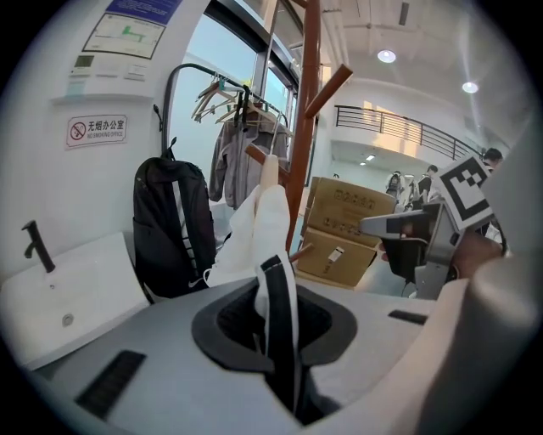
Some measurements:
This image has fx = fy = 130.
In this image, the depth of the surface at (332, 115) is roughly 314 cm.
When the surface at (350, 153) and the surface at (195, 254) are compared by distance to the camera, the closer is the surface at (195, 254).
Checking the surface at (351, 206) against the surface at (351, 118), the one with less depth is the surface at (351, 206).
